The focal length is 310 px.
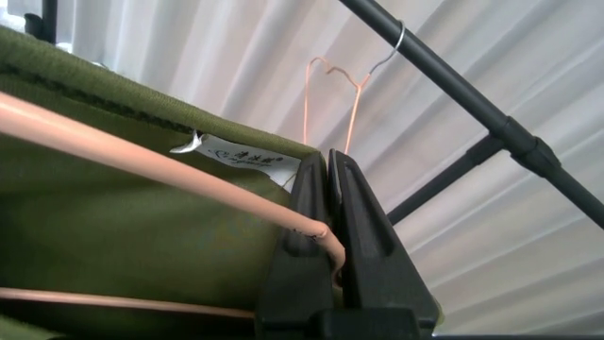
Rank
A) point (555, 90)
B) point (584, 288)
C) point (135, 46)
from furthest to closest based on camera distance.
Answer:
point (135, 46)
point (584, 288)
point (555, 90)

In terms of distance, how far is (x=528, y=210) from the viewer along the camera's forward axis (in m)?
1.074

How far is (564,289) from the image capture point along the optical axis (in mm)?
1168

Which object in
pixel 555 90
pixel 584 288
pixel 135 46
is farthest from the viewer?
pixel 135 46

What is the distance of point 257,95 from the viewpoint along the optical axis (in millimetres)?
1302

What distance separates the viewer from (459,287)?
136.1 cm

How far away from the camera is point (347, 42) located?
40.74 inches

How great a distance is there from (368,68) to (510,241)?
847 mm

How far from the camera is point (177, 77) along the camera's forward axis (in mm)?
1430

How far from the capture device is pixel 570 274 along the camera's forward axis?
1130mm

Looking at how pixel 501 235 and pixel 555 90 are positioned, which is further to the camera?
pixel 501 235

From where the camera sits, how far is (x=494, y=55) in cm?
88.3

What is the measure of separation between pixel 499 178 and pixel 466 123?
0.240m

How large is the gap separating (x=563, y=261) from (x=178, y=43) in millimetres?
1752

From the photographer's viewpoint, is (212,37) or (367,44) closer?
(367,44)

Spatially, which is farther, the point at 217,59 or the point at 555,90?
the point at 217,59

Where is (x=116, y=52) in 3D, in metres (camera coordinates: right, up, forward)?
(-0.871, 0.564, 1.441)

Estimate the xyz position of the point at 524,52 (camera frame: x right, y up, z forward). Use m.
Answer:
(0.631, 0.334, 0.850)

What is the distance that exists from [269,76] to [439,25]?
636 millimetres

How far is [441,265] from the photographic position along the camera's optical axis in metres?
1.334

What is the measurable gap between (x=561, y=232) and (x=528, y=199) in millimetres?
173

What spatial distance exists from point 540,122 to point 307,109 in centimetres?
77.3

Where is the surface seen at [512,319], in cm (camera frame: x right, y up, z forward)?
(92.9, -64.8, 132.1)
